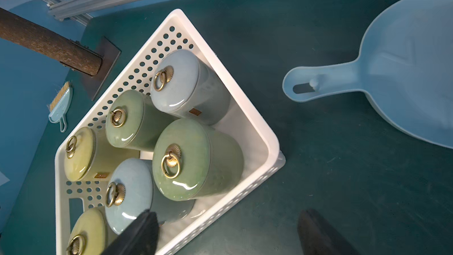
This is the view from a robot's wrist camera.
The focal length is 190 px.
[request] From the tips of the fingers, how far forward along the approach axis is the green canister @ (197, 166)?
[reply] 83 millimeters in the pointing direction.
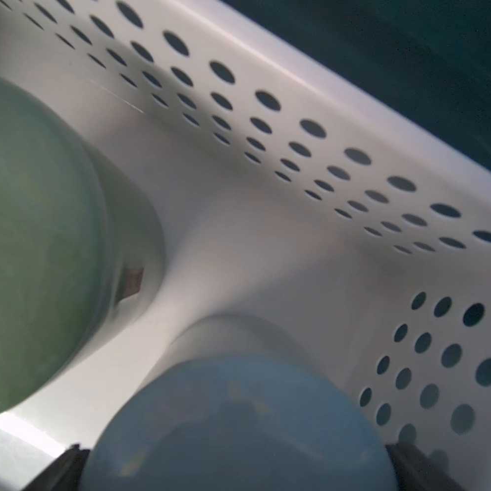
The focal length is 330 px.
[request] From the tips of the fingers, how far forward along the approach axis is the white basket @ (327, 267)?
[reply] 87 millimeters in the pointing direction.
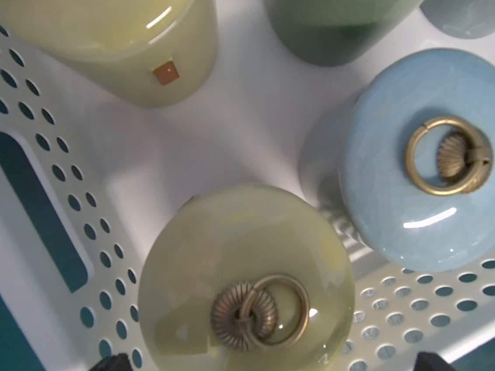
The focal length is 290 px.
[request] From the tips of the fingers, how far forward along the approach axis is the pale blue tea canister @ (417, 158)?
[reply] 32 millimeters in the pointing direction.
